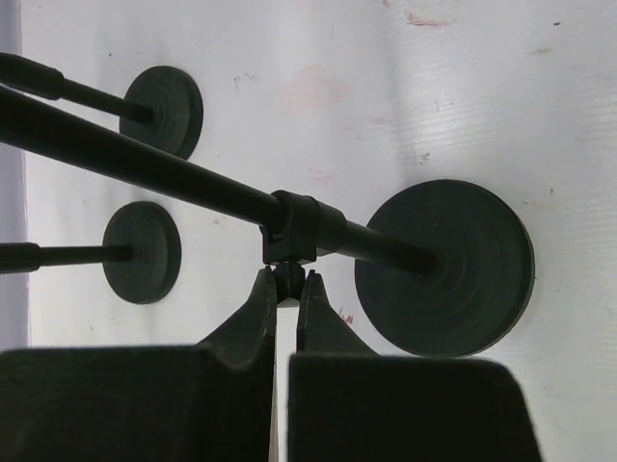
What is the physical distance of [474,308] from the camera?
0.755 ft

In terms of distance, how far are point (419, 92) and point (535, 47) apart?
0.075 meters

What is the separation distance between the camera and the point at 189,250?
37.8 centimetres

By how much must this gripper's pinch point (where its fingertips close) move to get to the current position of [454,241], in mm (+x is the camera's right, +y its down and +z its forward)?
(97, -15, 89)

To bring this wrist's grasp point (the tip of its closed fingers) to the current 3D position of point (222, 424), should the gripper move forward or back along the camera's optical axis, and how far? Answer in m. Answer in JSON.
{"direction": "back", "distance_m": 0.101}

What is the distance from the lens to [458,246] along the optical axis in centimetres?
23.7

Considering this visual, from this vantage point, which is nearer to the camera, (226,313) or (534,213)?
(534,213)

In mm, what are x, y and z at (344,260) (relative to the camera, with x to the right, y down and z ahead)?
(27, 20, 300)

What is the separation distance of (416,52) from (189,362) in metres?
0.293

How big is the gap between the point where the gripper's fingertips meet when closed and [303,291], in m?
0.025

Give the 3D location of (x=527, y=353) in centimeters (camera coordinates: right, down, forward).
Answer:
(14.0, 7.6, 24.1)

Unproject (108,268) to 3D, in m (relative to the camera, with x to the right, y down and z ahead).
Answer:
(-0.221, 0.035, 0.408)

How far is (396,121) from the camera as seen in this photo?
0.922ft

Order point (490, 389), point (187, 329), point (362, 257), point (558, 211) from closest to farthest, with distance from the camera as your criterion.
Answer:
point (490, 389) → point (362, 257) → point (558, 211) → point (187, 329)

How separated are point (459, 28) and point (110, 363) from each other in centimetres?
30.1

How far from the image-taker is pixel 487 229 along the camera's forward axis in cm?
23.0

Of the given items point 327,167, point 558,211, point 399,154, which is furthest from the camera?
point 327,167

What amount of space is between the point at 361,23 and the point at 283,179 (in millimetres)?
138

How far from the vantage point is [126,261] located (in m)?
0.389

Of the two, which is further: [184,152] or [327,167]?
[184,152]

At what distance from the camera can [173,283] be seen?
15.15 inches

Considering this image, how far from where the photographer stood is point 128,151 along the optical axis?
10.1cm

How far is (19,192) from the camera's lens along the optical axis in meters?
0.531

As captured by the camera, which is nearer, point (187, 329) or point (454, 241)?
point (454, 241)

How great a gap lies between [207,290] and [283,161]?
0.146 m

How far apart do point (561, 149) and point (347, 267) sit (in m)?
0.164

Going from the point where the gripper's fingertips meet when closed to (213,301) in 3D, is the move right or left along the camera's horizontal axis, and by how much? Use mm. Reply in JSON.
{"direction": "left", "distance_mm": 88}
